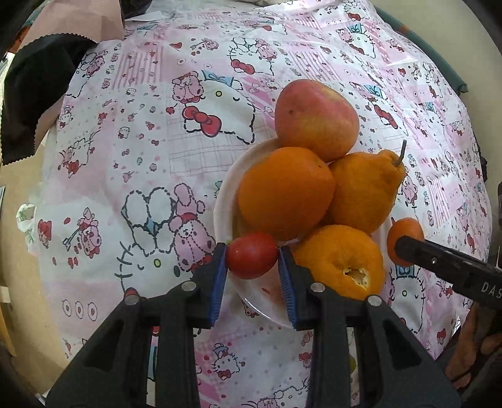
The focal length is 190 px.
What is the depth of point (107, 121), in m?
0.179
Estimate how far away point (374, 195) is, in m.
0.133
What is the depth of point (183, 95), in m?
0.215
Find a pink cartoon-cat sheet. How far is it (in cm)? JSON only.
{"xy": [161, 109], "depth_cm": 20.1}
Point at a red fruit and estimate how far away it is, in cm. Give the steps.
Position in the image: (251, 254)
Edges: (244, 235), (260, 276)
Size in pixels = sqrt((260 - 244)^2 + (276 - 235)^2) = 44 px
True size ≈ 2.7 cm
Distance from the camera = focal length * true size / size in pixels = 190 * 2.7 / 44 = 11.7 cm
